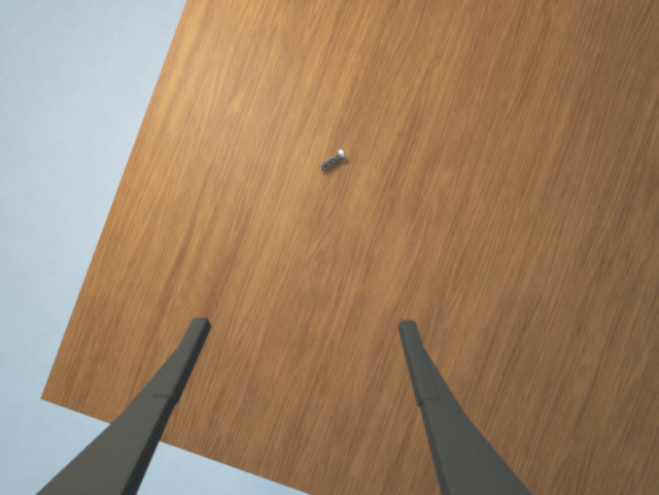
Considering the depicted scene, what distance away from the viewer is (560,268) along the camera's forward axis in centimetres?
33.5

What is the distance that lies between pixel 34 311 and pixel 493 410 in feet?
5.833

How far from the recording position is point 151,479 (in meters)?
1.146

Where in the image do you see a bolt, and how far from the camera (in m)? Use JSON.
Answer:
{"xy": [333, 160], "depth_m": 0.323}

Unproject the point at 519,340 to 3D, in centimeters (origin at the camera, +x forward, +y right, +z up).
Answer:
(33.5, 25.7, -12.6)

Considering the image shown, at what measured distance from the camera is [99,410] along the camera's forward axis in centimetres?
32.8

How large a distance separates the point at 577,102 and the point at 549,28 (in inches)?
4.22

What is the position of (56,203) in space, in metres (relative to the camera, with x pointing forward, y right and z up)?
(1.142, -1.262, 0.202)

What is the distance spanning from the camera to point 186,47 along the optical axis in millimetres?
330

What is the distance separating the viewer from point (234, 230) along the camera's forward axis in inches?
13.01

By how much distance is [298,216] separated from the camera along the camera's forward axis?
0.331m

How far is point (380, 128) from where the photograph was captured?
33.3 centimetres

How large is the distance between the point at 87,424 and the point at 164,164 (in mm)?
1527

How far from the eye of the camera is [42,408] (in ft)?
3.743

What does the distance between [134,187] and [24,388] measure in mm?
1583
